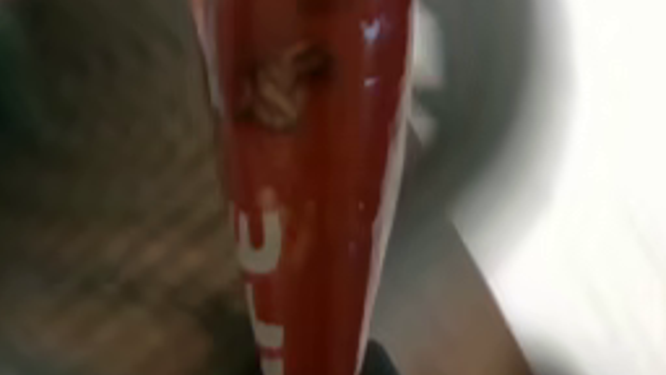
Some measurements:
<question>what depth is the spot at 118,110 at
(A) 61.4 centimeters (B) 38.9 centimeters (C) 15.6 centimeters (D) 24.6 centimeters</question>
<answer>(B) 38.9 centimeters</answer>
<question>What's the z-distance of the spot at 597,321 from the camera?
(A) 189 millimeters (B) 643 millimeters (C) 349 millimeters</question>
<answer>(B) 643 millimeters</answer>
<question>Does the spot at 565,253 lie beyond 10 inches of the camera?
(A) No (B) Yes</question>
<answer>(B) Yes</answer>
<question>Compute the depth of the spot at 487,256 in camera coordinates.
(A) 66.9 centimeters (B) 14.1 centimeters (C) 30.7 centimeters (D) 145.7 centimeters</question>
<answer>(A) 66.9 centimeters</answer>
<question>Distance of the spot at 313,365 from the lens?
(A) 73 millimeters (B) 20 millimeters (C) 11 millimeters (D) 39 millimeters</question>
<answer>(A) 73 millimeters</answer>
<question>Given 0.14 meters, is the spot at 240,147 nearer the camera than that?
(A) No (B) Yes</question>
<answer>(B) Yes</answer>
